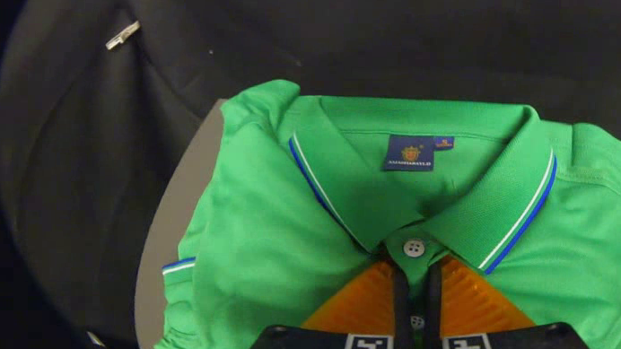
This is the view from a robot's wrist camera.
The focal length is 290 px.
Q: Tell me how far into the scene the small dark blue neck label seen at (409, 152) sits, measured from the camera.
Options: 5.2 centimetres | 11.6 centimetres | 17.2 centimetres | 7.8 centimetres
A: 17.2 centimetres
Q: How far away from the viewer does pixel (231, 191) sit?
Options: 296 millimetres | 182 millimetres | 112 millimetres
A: 182 millimetres
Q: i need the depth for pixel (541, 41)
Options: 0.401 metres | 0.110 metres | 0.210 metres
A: 0.401 metres
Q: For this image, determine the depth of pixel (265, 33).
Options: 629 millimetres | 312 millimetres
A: 629 millimetres
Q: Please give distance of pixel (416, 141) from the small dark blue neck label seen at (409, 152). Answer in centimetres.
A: 1.0 centimetres
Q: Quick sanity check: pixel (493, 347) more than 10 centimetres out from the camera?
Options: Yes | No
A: No
